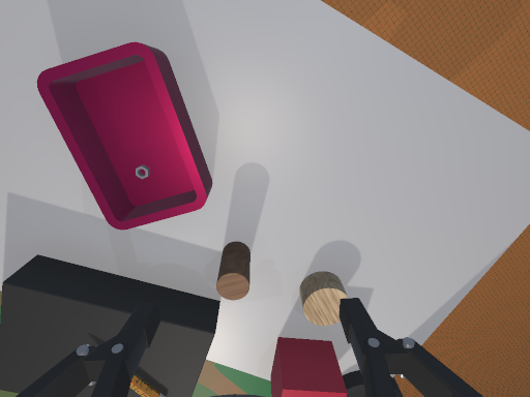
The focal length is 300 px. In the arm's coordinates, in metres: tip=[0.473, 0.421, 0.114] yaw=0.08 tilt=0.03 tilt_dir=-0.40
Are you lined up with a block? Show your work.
Block: at (305, 369)
Where the gripper would land: (251, 219)
Error right in the picture: about 0.047 m
Error up in the picture: about -0.142 m
Picture right, in the arm's axes = (cos(yaw), sin(yaw)) = (cos(0.08), sin(0.08)) = (0.997, 0.080)
Picture up, in the arm's axes = (-sin(yaw), cos(yaw)) = (-0.080, 0.997)
Move = error right * picture right + error up * picture up = 0.047 * (0.997, 0.080) + (-0.142) * (-0.080, 0.997) = (0.058, -0.138) m
Target = tip + move = (0.473, 0.421) + (0.058, -0.138) = (0.531, 0.283) m
Length of the move = sqrt(0.058^2 + (-0.138)^2) = 0.150 m
Lined up (within 0.02 m)? 0.150 >= 0.02, so no
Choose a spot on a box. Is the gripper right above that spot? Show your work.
Box: at (92, 314)
Where the gripper would land: (251, 219)
Error right in the picture: about -0.133 m
Error up in the picture: about -0.062 m
Picture right, in the arm's axes = (cos(yaw), sin(yaw)) = (cos(0.08), sin(0.08)) = (0.997, 0.080)
Picture up, in the arm's axes = (-sin(yaw), cos(yaw)) = (-0.080, 0.997)
Move = error right * picture right + error up * picture up = -0.133 * (0.997, 0.080) + (-0.062) * (-0.080, 0.997) = (-0.128, -0.072) m
Target = tip + move = (0.473, 0.421) + (-0.128, -0.072) = (0.345, 0.349) m
Length of the move = sqrt((-0.128)^2 + (-0.072)^2) = 0.147 m
Lined up (within 0.02 m)? 0.147 >= 0.02, so no
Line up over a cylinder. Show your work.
Cylinder: at (234, 271)
Where the gripper would land: (251, 219)
Error right in the picture: about -0.014 m
Error up in the picture: about -0.021 m
Picture right, in the arm's axes = (cos(yaw), sin(yaw)) = (cos(0.08), sin(0.08)) = (0.997, 0.080)
Picture up, in the arm's axes = (-sin(yaw), cos(yaw)) = (-0.080, 0.997)
Move = error right * picture right + error up * picture up = -0.014 * (0.997, 0.080) + (-0.021) * (-0.080, 0.997) = (-0.012, -0.022) m
Target = tip + move = (0.473, 0.421) + (-0.012, -0.022) = (0.461, 0.399) m
Length of the move = sqrt((-0.012)^2 + (-0.022)^2) = 0.025 m
Lined up before moving (within 0.02 m)? 0.025 >= 0.02, so no
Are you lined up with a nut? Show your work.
Nut: at (141, 175)
Where the gripper would land: (251, 219)
Error right in the picture: about -0.089 m
Error up in the picture: about 0.046 m
Picture right, in the arm's axes = (cos(yaw), sin(yaw)) = (cos(0.08), sin(0.08)) = (0.997, 0.080)
Picture up, in the arm's axes = (-sin(yaw), cos(yaw)) = (-0.080, 0.997)
Move = error right * picture right + error up * picture up = -0.089 * (0.997, 0.080) + 0.046 * (-0.080, 0.997) = (-0.092, 0.039) m
Target = tip + move = (0.473, 0.421) + (-0.092, 0.039) = (0.381, 0.460) m
Length of the move = sqrt((-0.092)^2 + 0.039^2) = 0.100 m
Lined up (within 0.02 m)? 0.100 >= 0.02, so no
